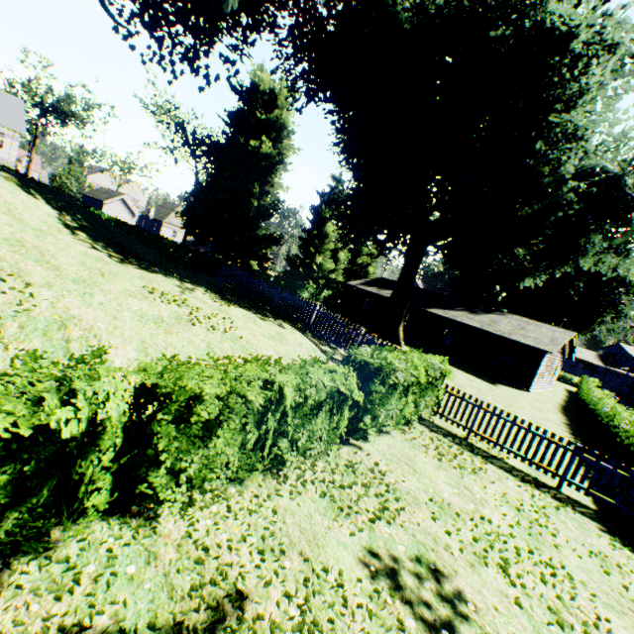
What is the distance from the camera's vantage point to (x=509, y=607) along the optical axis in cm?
441

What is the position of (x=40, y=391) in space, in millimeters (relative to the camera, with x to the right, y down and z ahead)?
(-2591, 700, 2967)

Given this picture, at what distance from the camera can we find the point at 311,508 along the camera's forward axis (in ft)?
16.4

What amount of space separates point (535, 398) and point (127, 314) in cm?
2676

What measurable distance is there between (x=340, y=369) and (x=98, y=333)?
187 inches

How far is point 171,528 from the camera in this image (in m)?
3.88

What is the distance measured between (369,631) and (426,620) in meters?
0.88

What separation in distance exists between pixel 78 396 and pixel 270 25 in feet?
68.5

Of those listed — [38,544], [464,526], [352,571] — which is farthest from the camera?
[464,526]

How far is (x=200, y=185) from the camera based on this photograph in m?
36.4

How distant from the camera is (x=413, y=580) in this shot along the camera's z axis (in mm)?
4324

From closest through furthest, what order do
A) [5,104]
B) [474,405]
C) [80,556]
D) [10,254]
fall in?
1. [80,556]
2. [10,254]
3. [474,405]
4. [5,104]

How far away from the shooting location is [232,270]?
2139 centimetres

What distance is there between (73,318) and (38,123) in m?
67.4

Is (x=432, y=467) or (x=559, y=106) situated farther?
(x=559, y=106)

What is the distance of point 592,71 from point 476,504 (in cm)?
1741

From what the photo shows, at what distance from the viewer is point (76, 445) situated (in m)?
3.01

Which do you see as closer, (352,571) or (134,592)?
(134,592)

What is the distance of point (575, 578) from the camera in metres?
5.46

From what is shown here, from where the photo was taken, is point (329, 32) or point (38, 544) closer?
point (38, 544)

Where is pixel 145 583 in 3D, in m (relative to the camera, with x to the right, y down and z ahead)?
(-1.74, 2.70, 3.21)

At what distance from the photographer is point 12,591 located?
2.74 m

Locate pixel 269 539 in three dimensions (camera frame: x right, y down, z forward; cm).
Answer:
(-62, 294, 420)
